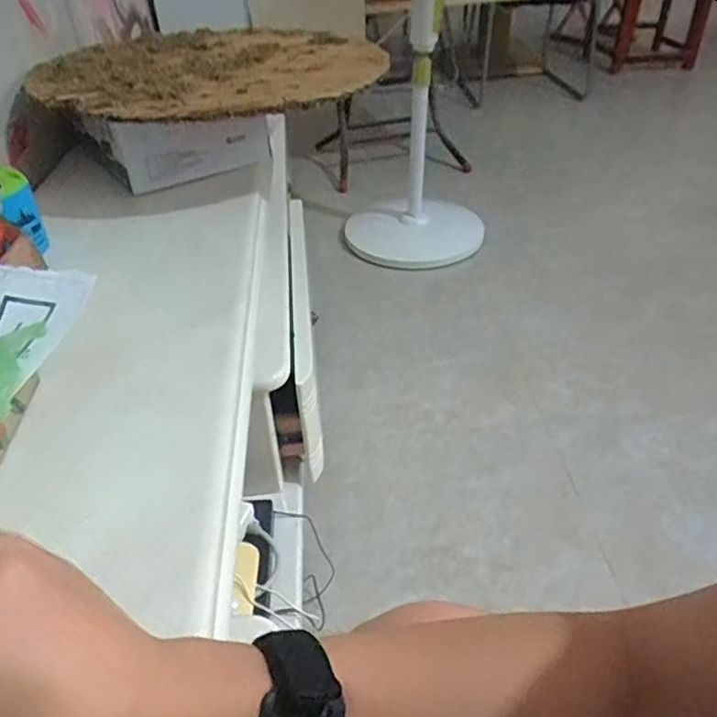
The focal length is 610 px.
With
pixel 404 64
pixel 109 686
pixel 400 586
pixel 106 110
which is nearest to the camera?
pixel 109 686

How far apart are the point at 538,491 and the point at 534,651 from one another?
2.751 feet

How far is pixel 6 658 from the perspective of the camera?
21.7 centimetres

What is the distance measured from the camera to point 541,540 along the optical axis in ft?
3.203

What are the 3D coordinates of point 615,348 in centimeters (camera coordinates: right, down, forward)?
(56.1, -2.1, 133.8)

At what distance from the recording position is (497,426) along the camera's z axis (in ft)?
3.966

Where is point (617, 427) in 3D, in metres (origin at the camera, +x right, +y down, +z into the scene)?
(0.499, 0.133, 1.182)

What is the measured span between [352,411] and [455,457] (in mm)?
225

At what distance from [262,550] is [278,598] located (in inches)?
2.51

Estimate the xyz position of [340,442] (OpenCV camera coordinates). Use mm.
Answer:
(-34, 158, 1153)

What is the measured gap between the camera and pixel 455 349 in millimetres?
1391

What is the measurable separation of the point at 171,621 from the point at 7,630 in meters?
0.167

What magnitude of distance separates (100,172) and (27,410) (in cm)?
56.7

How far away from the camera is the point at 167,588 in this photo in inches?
15.19

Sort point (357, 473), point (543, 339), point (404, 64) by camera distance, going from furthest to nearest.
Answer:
point (404, 64) → point (543, 339) → point (357, 473)

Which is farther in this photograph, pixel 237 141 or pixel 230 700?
pixel 237 141

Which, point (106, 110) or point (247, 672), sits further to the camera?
point (106, 110)

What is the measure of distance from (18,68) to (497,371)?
3.410 feet

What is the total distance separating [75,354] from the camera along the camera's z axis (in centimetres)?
59.8

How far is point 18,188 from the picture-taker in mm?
699

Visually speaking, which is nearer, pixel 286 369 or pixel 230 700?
pixel 230 700

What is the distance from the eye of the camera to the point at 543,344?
1.421 m

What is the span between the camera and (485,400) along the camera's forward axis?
49.42 inches
